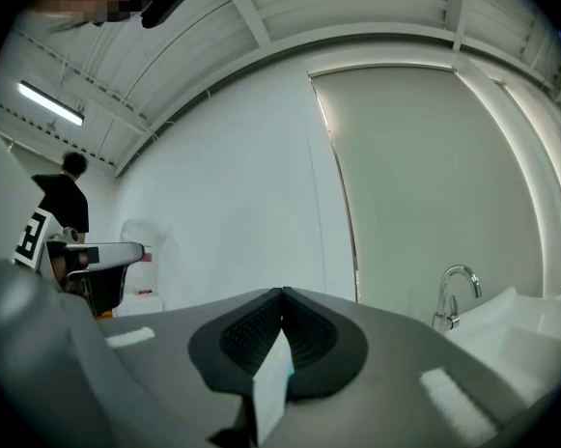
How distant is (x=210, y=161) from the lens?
800 mm

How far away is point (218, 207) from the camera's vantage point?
68.9 cm

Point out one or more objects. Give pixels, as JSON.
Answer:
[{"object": "faucet", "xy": [442, 299]}]

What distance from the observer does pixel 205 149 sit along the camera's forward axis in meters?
0.862

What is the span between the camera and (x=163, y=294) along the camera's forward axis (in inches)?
29.32

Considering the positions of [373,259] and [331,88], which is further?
[331,88]

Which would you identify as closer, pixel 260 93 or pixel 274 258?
pixel 274 258

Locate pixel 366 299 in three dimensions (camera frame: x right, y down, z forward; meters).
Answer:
(0.356, 0.320, 0.523)

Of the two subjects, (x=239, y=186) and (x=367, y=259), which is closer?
(x=367, y=259)

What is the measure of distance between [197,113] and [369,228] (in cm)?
172.9

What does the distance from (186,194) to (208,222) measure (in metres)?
0.316

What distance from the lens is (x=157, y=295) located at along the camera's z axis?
71.9cm

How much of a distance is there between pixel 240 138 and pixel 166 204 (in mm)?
720

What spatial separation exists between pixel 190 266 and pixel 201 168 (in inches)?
23.41

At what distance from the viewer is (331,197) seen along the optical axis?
499 mm

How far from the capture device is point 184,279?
2.262 feet

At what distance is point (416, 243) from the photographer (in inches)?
19.03

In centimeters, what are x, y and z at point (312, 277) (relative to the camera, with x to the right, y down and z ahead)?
(10.6, 18.1, 47.2)
